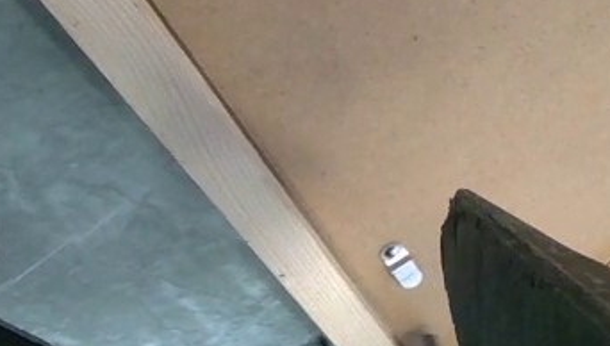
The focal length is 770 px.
Q: the point at (355, 311) or the point at (398, 327) nearer to camera
A: point at (355, 311)
Q: how far between the point at (355, 311) and the point at (398, 327)
Report lengths in centimeters. No need to be exact. Number only.
A: 4
Q: what depth is the point at (280, 95) at
Report lengths in centimeters. No need to be exact. Number only.
A: 19
Q: Looking at this photo, what's the depth of the point at (263, 277)? Report lengths in centimeters. No need to be exact. Number only.
A: 25
Q: camera to the point at (362, 316) distance pls
Report lengths in centimeters. No need to be exact. Number only.
A: 24
Q: The point at (502, 36) is how far from the camera? Report lengths in centimeters. No need to be exact. Number only.
A: 21
